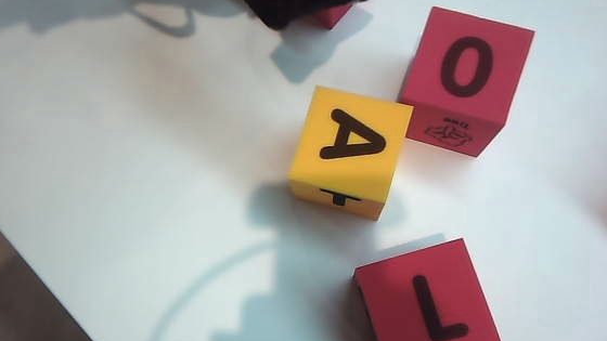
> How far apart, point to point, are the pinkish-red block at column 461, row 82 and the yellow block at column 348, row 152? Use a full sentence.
The straight-line distance between the pinkish-red block at column 461, row 82 and the yellow block at column 348, row 152 is 6.3 cm.
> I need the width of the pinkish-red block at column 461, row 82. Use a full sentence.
The pinkish-red block at column 461, row 82 is approximately 4.9 cm in width.
